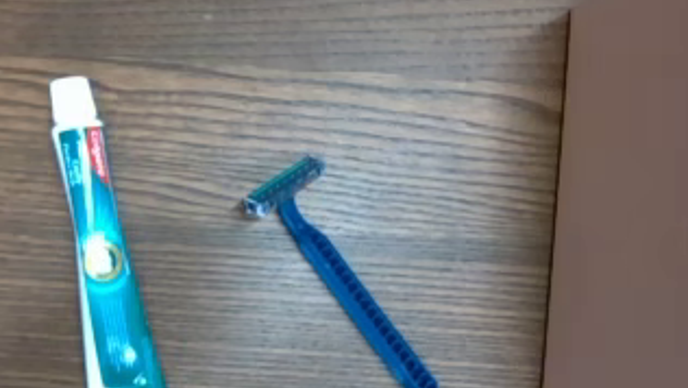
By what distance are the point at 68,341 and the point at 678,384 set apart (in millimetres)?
223

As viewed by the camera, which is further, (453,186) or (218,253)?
(453,186)

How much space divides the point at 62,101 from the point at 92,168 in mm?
31

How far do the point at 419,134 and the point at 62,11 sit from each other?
168 mm

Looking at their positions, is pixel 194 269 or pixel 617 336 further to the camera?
pixel 194 269

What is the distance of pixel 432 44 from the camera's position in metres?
0.330

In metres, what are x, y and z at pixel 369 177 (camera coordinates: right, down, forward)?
(0.010, -0.007, 0.316)

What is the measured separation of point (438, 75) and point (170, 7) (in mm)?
125

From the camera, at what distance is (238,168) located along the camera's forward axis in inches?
12.04

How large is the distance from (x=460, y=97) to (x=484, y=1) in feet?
0.157

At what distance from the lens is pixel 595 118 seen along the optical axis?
0.306 metres

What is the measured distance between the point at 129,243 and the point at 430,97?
148mm

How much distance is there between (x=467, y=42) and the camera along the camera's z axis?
333mm

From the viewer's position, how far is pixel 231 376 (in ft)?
0.965

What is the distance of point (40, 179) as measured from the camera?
29.0 centimetres

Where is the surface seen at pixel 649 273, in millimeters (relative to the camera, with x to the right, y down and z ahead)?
(102, 27, 252)

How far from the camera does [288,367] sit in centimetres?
29.9

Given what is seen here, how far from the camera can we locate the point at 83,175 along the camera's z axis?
270 millimetres

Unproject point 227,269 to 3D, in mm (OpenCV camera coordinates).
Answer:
(-50, 32, 300)

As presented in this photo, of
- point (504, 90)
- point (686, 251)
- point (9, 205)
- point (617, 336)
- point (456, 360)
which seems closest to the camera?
point (686, 251)

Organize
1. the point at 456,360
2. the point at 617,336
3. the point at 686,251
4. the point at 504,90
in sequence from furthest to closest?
the point at 504,90, the point at 456,360, the point at 617,336, the point at 686,251

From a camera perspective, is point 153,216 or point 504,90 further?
point 504,90

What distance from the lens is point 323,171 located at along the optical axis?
313 mm
